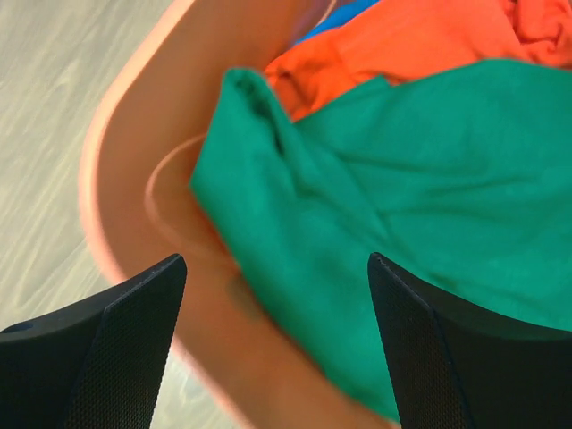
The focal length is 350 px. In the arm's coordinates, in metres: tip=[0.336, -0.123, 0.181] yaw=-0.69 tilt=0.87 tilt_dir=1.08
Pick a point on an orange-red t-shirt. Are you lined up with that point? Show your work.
Orange-red t-shirt: at (420, 40)
Going straight down, the gripper lands at: (302, 246)
Offset right in the image ≈ 0.068 m
Offset up in the image ≈ 0.118 m
Image right, in the arm's axes = (cos(yaw), sin(yaw)) = (cos(-0.69), sin(-0.69)) = (0.771, -0.637)
Image up, in the arm's axes = (-sin(yaw), cos(yaw)) = (0.637, 0.771)
Move = offset right * image right + offset up * image up = 0.068 * (0.771, -0.637) + 0.118 * (0.637, 0.771) = (0.128, 0.048) m
Goal = tip + move = (0.336, -0.123) + (0.128, 0.048) = (0.464, -0.075) m
Length of the move = sqrt(0.128^2 + 0.048^2) = 0.137 m
Lined up (within 0.02 m)? 0.137 >= 0.02, so no
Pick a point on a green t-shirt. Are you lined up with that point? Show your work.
Green t-shirt: at (277, 259)
Going straight down, the gripper lands at: (302, 246)
Offset right in the image ≈ -0.016 m
Offset up in the image ≈ -0.008 m
Image right, in the arm's axes = (cos(yaw), sin(yaw)) = (cos(-0.69), sin(-0.69)) = (0.771, -0.637)
Image up, in the arm's axes = (-sin(yaw), cos(yaw)) = (0.637, 0.771)
Move = offset right * image right + offset up * image up = -0.016 * (0.771, -0.637) + (-0.008) * (0.637, 0.771) = (-0.017, 0.004) m
Goal = tip + move = (0.336, -0.123) + (-0.017, 0.004) = (0.319, -0.119) m
Length of the move = sqrt((-0.017)^2 + 0.004^2) = 0.017 m
Lined up (within 0.02 m)? 0.017 < 0.02, so yes
